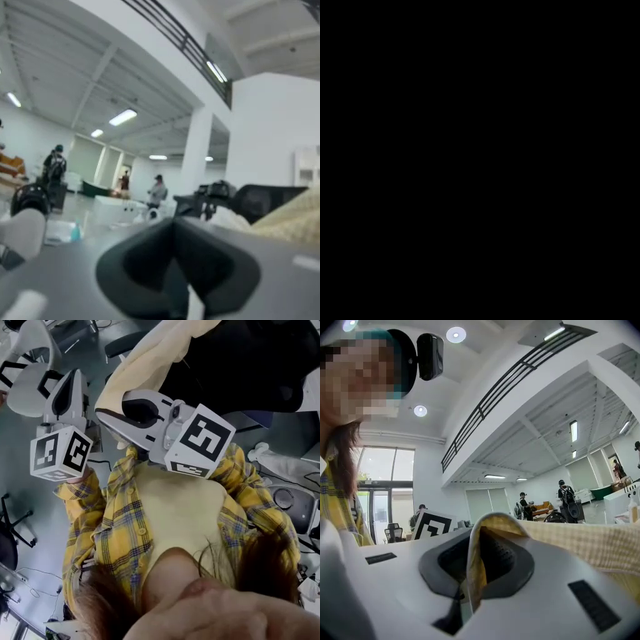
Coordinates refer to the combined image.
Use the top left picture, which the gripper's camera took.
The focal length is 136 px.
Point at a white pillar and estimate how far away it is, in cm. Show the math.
Position in the image: (197, 150)
Edges: (185, 147), (209, 152)
Size in pixels = √((209 − 185)² + (152 − 147)²) = 25 px
Actual size ≈ 33.3 cm
Distance from the camera = focal length × actual size / size in pixels = 136 × 33.3 / 25 = 181.2 cm
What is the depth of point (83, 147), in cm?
502.9
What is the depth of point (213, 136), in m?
3.63
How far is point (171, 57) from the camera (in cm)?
151.1
